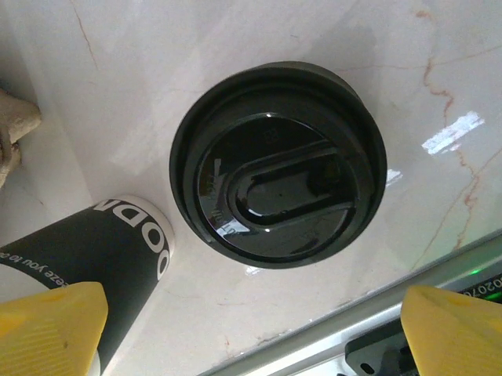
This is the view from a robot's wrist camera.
(1) If every pixel's x is replaced by image width minus x, does the lid at (278, 184) then sit to the right or left of the cup at (93, 262)?
A: left
B: right
Solution: A
(2) If you stood in front of the camera facing into its lens, which hand would be on the side of the cup at (93, 262): left or right?
A: right
B: left
Solution: A
